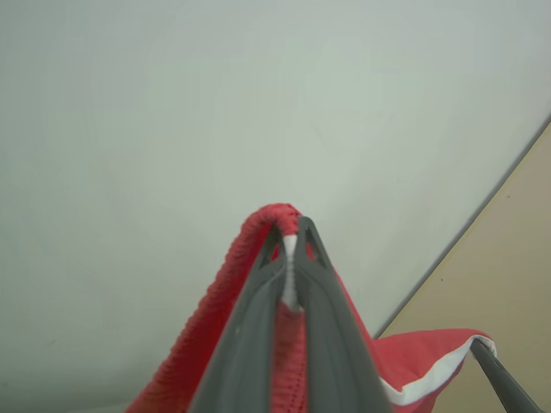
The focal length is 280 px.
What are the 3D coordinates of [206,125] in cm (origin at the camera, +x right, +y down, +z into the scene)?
(-10.0, -11.8, 40.8)

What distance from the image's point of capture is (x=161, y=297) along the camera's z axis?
490mm

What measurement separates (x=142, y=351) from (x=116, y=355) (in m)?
0.046

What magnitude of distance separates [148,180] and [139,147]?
49 mm

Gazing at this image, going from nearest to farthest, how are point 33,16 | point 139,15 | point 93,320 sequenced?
point 33,16, point 139,15, point 93,320

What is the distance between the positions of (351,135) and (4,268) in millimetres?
538

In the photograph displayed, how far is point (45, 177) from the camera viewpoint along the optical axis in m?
0.323

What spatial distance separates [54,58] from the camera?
0.942ft

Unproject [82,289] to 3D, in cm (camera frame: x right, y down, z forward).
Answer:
(-28.3, 12.2, 40.0)

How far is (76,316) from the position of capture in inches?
16.23

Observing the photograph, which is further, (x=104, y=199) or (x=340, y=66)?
(x=340, y=66)

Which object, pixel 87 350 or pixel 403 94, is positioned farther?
pixel 403 94

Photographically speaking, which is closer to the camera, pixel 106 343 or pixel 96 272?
pixel 96 272

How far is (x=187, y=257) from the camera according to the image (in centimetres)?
48.7

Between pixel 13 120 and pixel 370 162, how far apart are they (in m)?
0.521

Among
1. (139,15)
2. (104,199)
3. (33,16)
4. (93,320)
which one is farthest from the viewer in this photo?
(93,320)

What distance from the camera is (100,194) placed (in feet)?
1.201

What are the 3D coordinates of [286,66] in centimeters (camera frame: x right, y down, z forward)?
(1.6, -20.6, 41.2)

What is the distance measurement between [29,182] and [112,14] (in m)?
0.210

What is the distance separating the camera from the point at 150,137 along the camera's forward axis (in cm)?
37.3

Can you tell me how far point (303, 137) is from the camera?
462mm

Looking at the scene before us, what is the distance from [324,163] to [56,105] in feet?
1.237

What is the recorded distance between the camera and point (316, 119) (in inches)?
18.02
